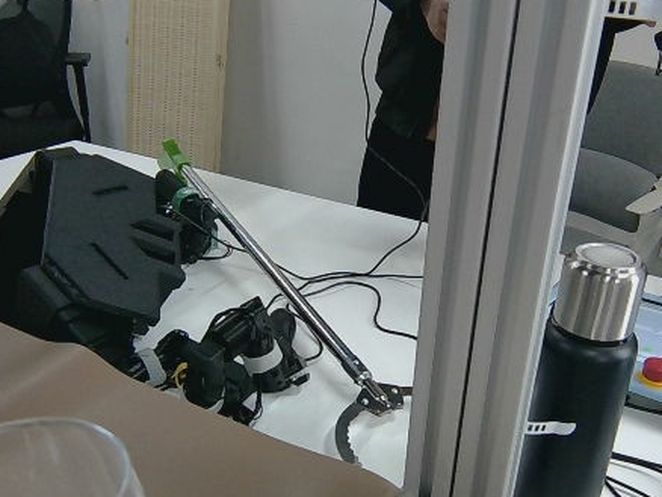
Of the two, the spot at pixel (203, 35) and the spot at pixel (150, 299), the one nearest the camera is the spot at pixel (150, 299).
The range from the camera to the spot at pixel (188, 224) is 101 cm.
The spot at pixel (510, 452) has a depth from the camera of 38 cm.
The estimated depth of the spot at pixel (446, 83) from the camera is 32 cm.
